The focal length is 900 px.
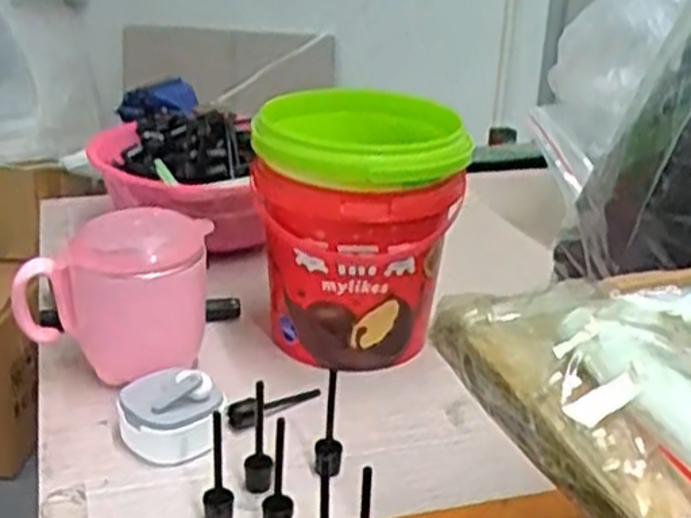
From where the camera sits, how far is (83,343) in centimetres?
54.4

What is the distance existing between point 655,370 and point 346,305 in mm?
274

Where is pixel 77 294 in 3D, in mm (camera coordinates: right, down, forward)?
(-155, 21, 519)

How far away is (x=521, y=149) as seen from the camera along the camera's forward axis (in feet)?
3.452

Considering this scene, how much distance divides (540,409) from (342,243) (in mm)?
246

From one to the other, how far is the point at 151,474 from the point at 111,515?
3.7 centimetres

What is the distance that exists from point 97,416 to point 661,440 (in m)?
0.347

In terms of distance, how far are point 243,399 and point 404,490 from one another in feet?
0.353

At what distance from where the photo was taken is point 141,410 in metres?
0.487

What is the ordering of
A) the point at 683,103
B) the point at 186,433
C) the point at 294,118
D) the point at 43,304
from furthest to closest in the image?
1. the point at 43,304
2. the point at 294,118
3. the point at 186,433
4. the point at 683,103

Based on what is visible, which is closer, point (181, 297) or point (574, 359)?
point (574, 359)

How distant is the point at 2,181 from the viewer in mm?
1121

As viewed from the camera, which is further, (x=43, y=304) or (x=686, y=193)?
(x=43, y=304)

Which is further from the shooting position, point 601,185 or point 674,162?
point 601,185

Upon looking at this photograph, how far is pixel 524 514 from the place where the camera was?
1.486ft

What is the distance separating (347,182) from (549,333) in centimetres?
20.7

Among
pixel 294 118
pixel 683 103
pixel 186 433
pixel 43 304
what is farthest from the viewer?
pixel 43 304

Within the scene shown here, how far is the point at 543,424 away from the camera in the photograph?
0.985 feet

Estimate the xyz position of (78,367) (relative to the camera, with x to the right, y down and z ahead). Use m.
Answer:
(-0.166, 0.068, 0.561)

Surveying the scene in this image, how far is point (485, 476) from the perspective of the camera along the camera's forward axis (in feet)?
1.579

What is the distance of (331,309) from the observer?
557mm

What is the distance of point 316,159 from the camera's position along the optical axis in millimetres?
545

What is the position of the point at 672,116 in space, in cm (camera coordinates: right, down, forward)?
(16.0, -7.0, 43.9)
